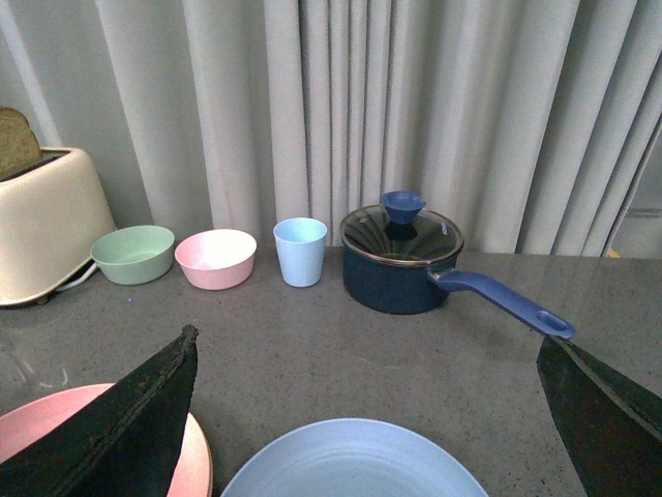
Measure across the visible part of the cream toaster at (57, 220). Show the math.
True size ≈ 21.0 cm
Edges: (57, 148), (57, 286)
Apparent size = 286 - 148 = 138 px
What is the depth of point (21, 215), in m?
0.52
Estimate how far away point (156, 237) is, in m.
0.67
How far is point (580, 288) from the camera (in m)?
0.62
